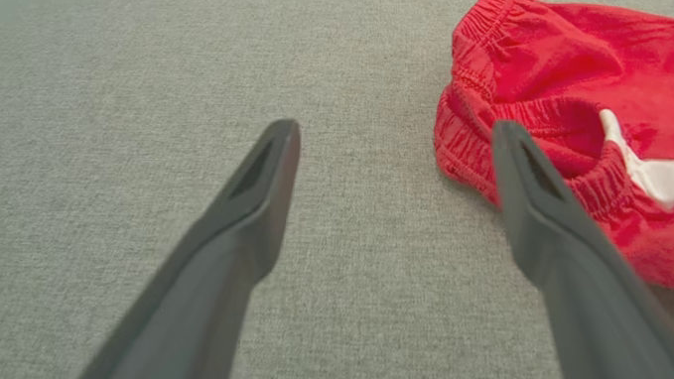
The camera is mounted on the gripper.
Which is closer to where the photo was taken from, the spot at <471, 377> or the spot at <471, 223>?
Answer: The spot at <471, 377>.
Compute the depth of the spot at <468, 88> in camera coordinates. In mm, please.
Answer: 200 mm.
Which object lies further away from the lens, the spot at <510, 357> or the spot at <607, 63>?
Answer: The spot at <607, 63>.
